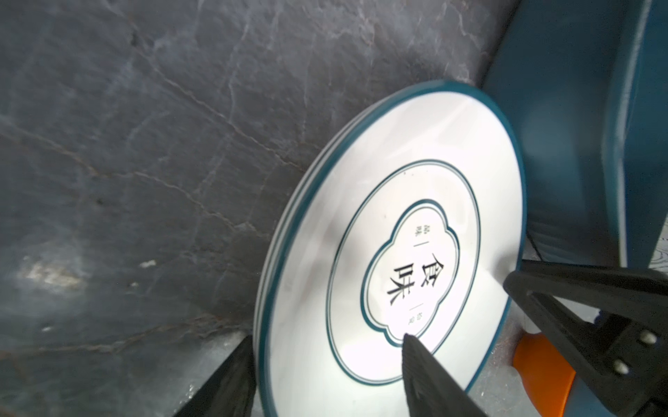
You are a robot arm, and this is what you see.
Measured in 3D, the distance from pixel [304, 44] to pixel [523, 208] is 17.5 centimetres.
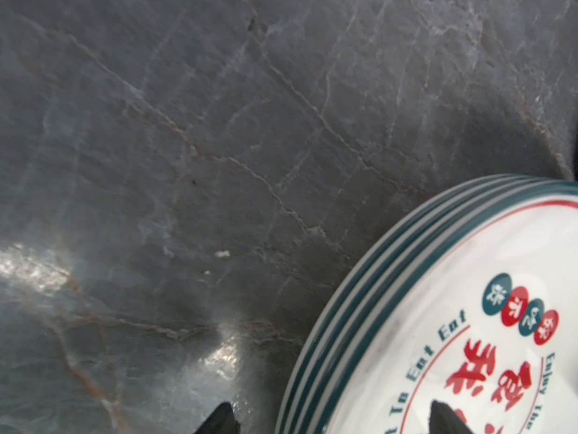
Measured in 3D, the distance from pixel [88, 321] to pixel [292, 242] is 6.6 centimetres.
